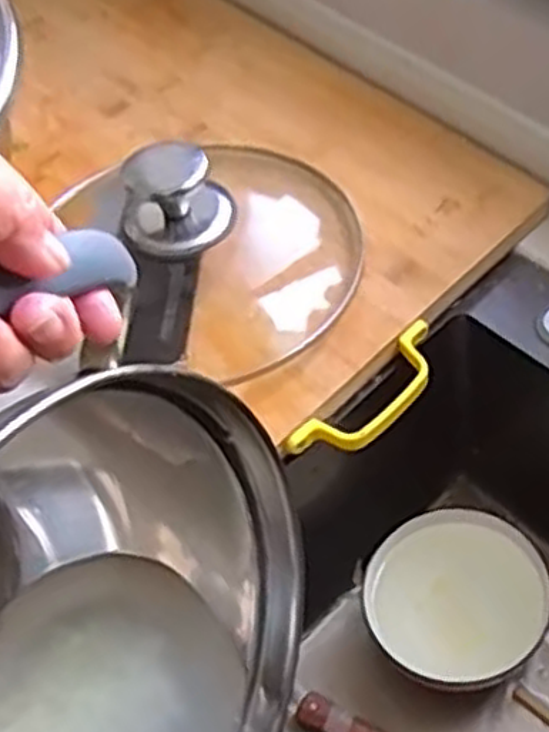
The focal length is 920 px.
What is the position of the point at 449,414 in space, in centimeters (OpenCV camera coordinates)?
(13.1, 3.7, 67.6)

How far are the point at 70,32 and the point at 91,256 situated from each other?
0.592m

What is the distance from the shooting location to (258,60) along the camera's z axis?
0.777 metres

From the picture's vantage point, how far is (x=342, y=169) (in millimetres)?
682

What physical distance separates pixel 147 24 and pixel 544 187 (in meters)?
0.368

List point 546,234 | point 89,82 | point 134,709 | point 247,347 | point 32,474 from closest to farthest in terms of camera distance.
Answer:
point 32,474, point 134,709, point 247,347, point 546,234, point 89,82

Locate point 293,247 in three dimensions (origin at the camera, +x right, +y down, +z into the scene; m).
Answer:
(0.015, -0.081, 0.670)

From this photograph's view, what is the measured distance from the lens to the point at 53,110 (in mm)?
773

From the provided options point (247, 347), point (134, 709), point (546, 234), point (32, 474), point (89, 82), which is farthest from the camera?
point (89, 82)

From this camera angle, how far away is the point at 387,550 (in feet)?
2.184

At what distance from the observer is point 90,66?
795 mm

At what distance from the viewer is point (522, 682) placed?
0.663m

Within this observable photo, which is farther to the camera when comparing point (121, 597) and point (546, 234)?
point (546, 234)

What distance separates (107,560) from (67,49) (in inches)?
19.21

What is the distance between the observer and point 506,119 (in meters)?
0.664

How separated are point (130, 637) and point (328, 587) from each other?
0.880 ft

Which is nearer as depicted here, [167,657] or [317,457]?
[167,657]

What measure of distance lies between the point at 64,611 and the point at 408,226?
1.127 feet

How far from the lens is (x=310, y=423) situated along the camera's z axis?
0.564 m

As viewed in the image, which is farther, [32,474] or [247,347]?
[247,347]

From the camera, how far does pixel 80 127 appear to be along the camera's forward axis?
75.6 centimetres

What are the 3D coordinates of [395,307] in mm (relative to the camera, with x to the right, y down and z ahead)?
(80, -37, 602)

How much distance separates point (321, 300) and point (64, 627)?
0.279 meters
